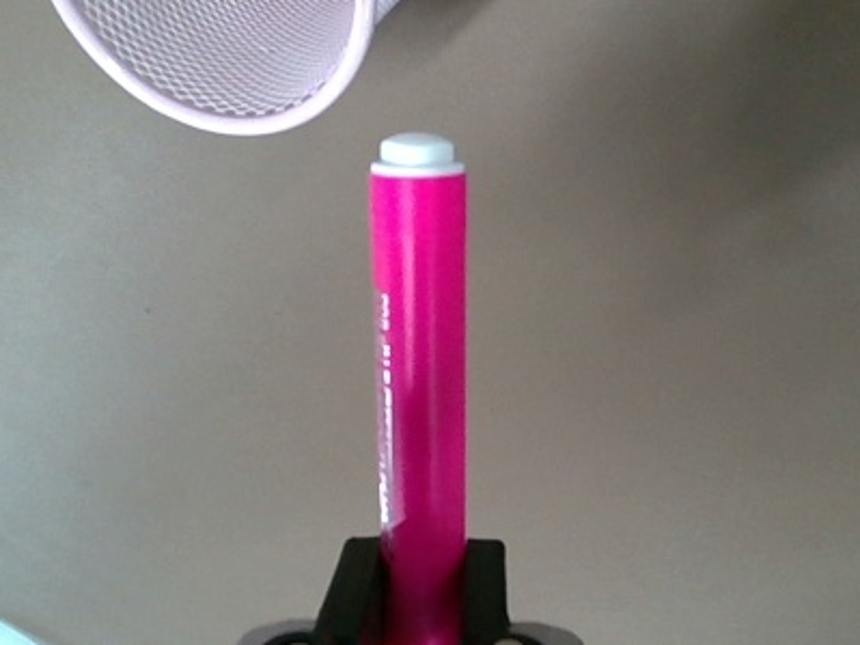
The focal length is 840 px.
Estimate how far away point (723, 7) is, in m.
0.259
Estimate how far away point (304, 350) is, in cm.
40.2
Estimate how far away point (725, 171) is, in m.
0.292
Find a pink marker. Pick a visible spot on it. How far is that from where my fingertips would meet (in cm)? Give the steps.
Where the fingertips would meet: pixel (422, 588), depth ≈ 16.4 cm
Pink marker: pixel (417, 175), depth ≈ 12.1 cm
Ahead = object depth - fingertip depth = 12.1 - 16.4 = -4.3 cm
Right of the fingertips ≈ 0.2 cm
Down from the fingertips ≈ -7.6 cm
Straight-line distance = sqrt(ahead^2 + right^2 + down^2) = sqrt((-4.3)^2 + 0.2^2 + (-7.6)^2) = 8.7 cm
